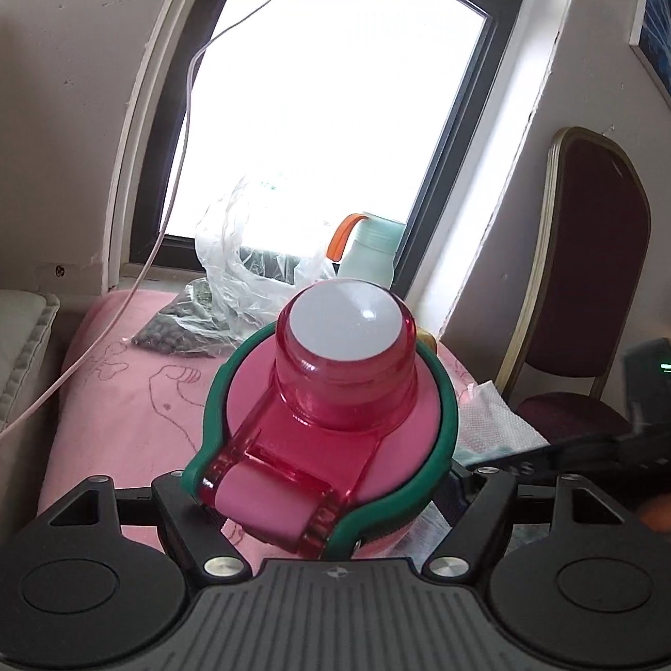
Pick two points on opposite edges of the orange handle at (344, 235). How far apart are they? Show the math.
Physical size ≈ 5.8 cm
Opposite edges: (329, 259), (358, 214)
Size in the image = sqrt((358 - 329)^2 + (259 - 214)^2) = 54 px
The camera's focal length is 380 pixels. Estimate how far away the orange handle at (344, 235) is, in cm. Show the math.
Depth = focal length * physical size / size in the image = 380 * 5.8 / 54 = 40.8 cm
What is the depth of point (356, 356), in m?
0.09
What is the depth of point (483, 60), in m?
0.46
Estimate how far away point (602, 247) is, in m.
0.54
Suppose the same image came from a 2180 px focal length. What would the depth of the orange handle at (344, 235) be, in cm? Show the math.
Depth = focal length * physical size / size in the image = 2180 * 5.8 / 54 = 234.1 cm
